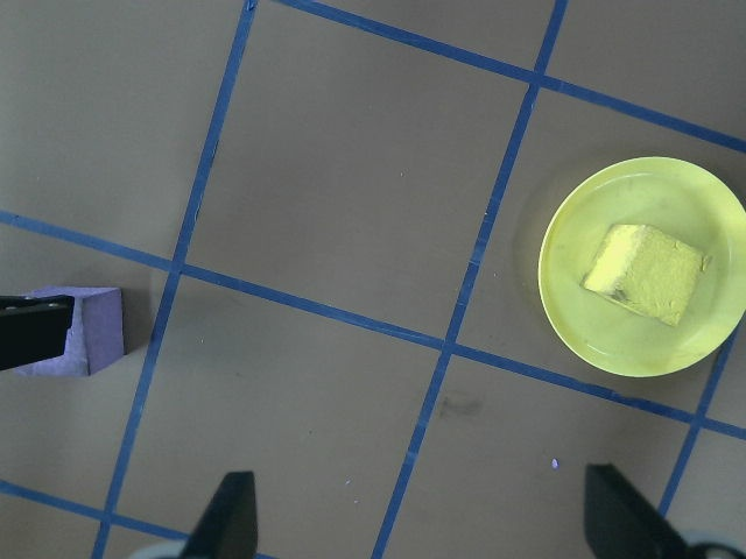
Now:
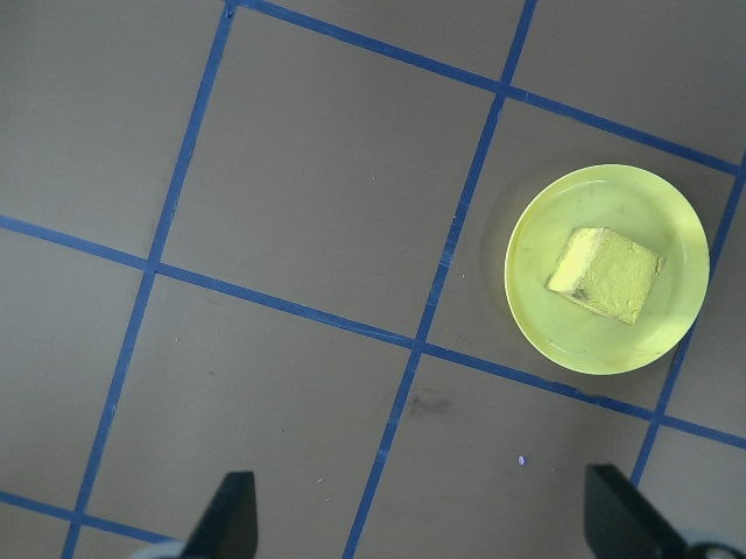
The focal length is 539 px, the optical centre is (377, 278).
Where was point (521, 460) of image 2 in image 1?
[554, 463]
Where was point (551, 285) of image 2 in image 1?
[588, 285]
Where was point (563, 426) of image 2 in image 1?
[598, 429]
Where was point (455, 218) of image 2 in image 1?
[486, 215]
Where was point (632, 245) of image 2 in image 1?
[675, 243]
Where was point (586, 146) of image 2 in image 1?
[626, 137]
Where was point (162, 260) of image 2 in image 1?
[187, 261]
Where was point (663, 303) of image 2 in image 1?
[706, 302]
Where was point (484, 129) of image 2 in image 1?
[517, 122]
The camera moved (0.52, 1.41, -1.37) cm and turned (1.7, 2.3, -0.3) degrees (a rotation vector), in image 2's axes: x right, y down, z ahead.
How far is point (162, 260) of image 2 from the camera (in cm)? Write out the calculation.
Same point in image 1: (187, 261)
Lens distortion: small
Without the rotation = (187, 261) rotated by (-1.7, -2.3, 0.3) degrees = (162, 276)
Shift in y = 276 − 260 = 16 px
Pixels from centre = 276 − 278 = -2 px
Depth = (focal length × move down − pixels from centre × move ahead) / shift = (539 × 1.41 − (-2) × (-1.37)) / 16 = (759.99 − 2.74) / 16 = 757.25 / 16 = 47.3 cm
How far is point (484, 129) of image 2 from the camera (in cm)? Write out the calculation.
Same point in image 1: (517, 122)
Lens distortion: small
Without the rotation = (517, 122) rotated by (-1.7, -2.3, 0.3) degrees = (494, 141)
Shift in y = 141 − 129 = 12 px
Pixels from centre = 141 − 278 = -137 px
Depth = (focal length × move down − pixels from centre × move ahead) / shift = (539 × 1.41 − (-137) × (-1.37)) / 12 = (759.99 − 187.69) / 12 = 572.3 / 12 = 47.7 cm
